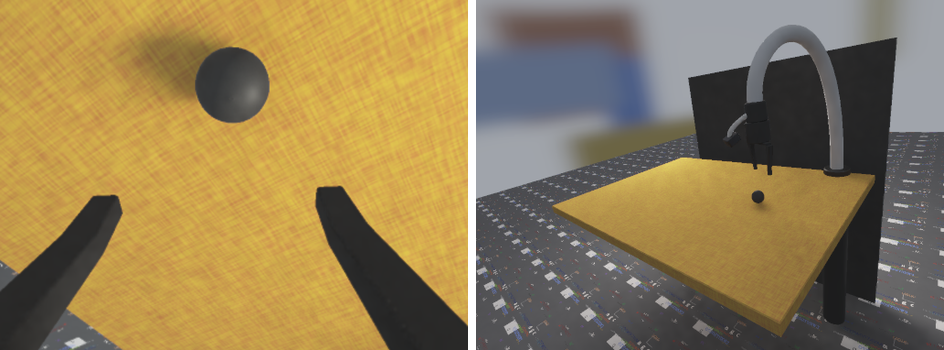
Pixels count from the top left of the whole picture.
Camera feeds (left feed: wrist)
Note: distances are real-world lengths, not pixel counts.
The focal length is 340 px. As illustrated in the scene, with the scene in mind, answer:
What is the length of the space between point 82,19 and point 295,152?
147 mm

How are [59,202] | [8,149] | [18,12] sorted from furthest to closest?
[59,202] > [8,149] > [18,12]

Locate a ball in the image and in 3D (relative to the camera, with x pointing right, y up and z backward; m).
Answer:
(232, 84), at (0.000, 0.043, -0.160)

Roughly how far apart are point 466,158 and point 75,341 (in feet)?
5.697

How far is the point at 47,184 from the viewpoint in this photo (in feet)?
0.797

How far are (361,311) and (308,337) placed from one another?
0.201 feet

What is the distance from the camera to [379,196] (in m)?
0.240

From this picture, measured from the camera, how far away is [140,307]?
1.031ft

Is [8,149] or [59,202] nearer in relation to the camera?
[8,149]

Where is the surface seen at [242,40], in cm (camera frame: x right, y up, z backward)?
(0.5, 7.5, -18.6)

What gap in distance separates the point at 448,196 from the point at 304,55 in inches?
5.87

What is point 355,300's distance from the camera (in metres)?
0.302

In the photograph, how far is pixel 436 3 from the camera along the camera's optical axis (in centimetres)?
17.2

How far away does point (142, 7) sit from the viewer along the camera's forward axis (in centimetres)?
17.8

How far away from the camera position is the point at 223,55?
0.163 m

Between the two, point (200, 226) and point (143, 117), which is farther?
point (200, 226)

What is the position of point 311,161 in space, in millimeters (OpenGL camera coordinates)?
(53, 9, -226)

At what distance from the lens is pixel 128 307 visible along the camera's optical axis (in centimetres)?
31.5
